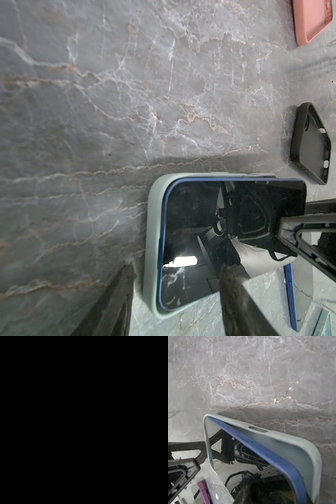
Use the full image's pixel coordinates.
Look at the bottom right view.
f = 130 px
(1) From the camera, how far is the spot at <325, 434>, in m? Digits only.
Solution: 0.073
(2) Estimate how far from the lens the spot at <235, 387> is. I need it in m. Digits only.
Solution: 0.135
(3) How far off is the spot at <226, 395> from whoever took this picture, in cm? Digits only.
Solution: 15.0
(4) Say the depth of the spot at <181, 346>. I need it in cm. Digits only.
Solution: 22.7
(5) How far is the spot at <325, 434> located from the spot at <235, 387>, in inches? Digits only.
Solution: 3.7
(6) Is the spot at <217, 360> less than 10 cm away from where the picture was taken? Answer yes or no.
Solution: No
